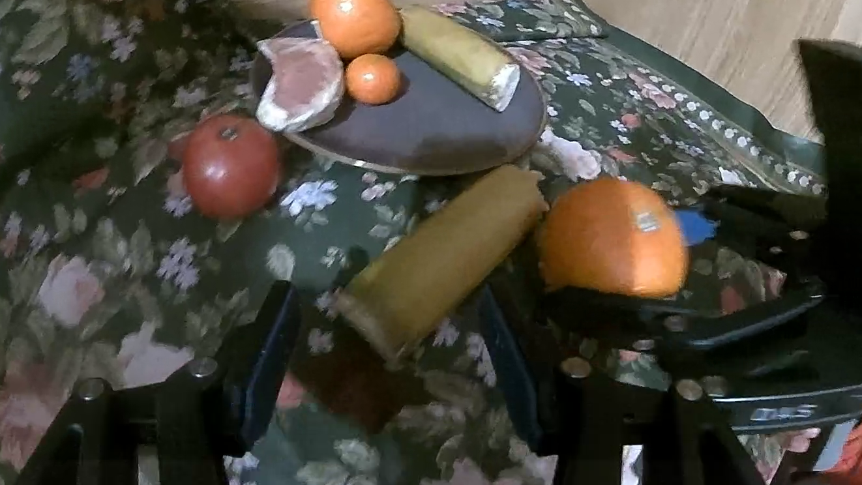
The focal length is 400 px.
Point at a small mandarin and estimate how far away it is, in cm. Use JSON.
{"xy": [373, 78], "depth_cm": 22.9}
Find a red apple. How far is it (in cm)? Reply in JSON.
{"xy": [231, 165], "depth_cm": 16.0}
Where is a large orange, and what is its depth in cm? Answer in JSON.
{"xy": [613, 236], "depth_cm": 12.7}
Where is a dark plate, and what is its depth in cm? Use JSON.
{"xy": [443, 132], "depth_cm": 23.6}
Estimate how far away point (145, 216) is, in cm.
17.3
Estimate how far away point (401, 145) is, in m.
0.22
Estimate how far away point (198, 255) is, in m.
0.17
